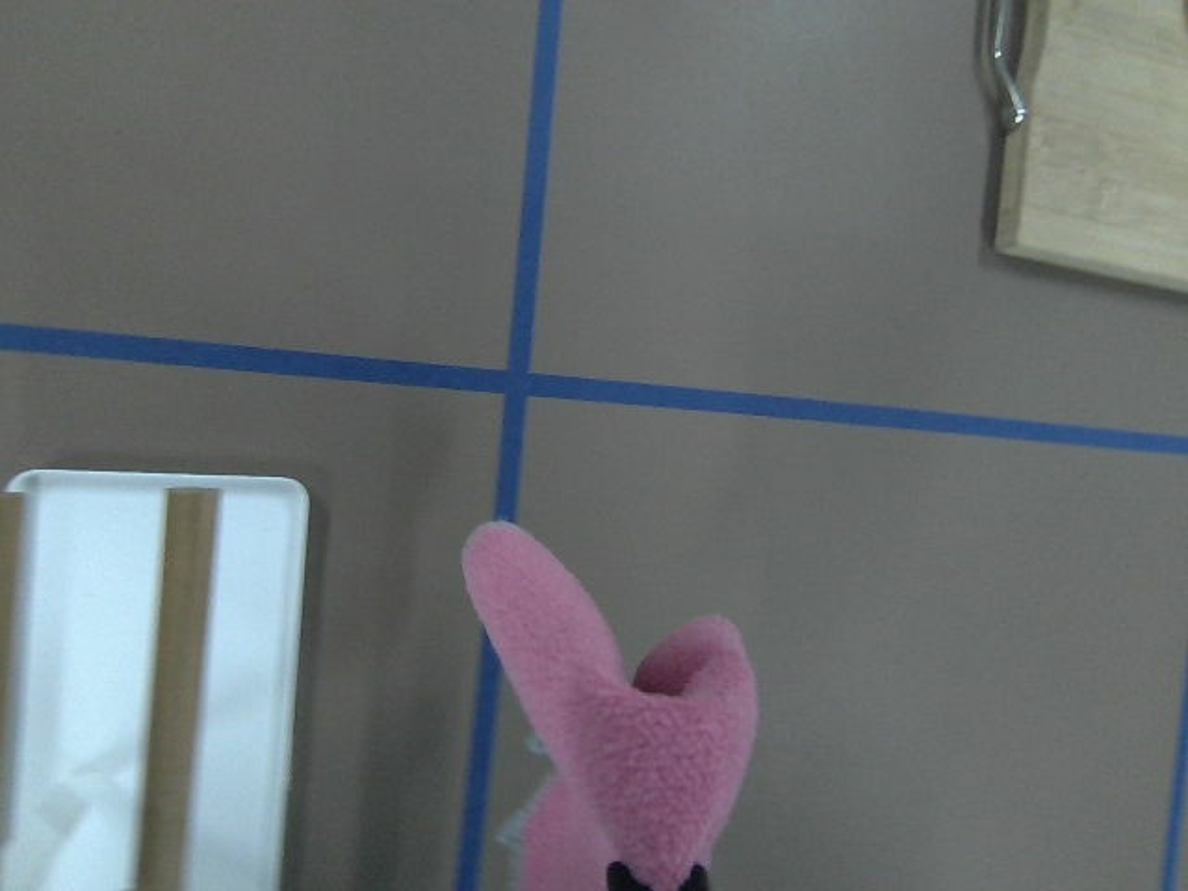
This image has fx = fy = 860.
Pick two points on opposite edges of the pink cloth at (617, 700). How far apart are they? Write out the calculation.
Real size: about 4.4 cm
Edges: (530, 716), (753, 676)
Apparent size = sqrt((753 - 530)^2 + (716 - 676)^2) = 227 px
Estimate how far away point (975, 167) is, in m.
0.435
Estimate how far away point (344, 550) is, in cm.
35.8
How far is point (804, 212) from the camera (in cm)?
41.0
